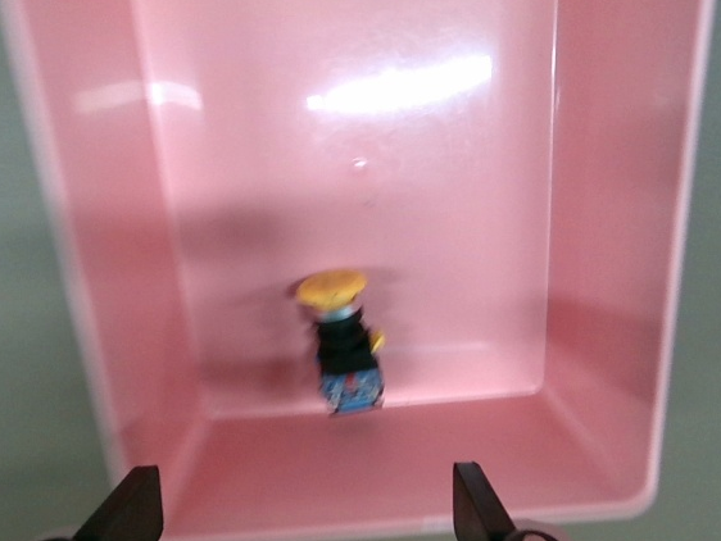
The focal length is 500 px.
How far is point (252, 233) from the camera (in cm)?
29.0
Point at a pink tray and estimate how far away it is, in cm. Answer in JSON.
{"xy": [479, 145], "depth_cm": 27.6}
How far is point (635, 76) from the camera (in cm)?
20.2
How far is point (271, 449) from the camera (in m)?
0.29
